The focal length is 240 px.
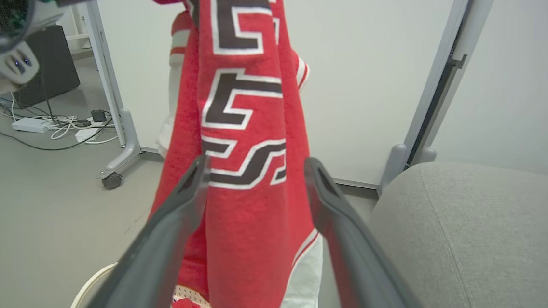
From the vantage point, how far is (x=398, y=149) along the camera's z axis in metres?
0.712

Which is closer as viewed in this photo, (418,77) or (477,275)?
(477,275)

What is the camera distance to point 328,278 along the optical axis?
58.7 centimetres

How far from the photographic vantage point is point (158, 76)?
29.06 inches

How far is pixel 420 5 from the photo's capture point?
0.525 metres

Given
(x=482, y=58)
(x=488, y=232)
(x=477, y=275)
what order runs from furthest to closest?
1. (x=482, y=58)
2. (x=488, y=232)
3. (x=477, y=275)

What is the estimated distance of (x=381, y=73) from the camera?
2.026 feet

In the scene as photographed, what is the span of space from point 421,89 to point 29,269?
1.113 metres

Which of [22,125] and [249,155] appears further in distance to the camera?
[22,125]

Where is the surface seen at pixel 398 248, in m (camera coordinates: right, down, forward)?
(0.188, 0.144, 0.362)

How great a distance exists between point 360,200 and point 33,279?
965 mm

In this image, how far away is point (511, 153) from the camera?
65.5 cm

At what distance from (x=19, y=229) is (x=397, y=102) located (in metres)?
1.160

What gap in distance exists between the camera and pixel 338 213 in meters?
0.076

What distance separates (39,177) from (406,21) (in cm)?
131.4

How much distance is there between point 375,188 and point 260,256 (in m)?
0.778

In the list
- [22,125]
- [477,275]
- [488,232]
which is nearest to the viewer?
[477,275]

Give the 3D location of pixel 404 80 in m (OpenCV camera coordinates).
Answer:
(0.334, -0.190, 0.615)

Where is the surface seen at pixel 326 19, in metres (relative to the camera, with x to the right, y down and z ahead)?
(0.127, -0.331, 0.574)

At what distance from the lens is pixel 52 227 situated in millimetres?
647

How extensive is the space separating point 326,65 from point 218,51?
1.975 feet

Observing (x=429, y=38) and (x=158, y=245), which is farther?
(x=429, y=38)

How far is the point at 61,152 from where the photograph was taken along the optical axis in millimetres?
976
